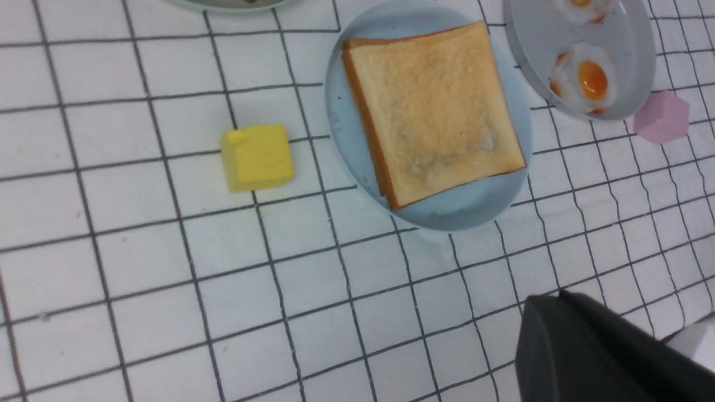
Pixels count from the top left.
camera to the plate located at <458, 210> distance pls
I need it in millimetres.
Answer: 398
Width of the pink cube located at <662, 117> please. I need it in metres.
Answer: 0.05
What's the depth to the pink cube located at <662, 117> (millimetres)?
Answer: 481
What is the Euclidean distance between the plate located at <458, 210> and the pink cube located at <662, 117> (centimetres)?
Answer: 24
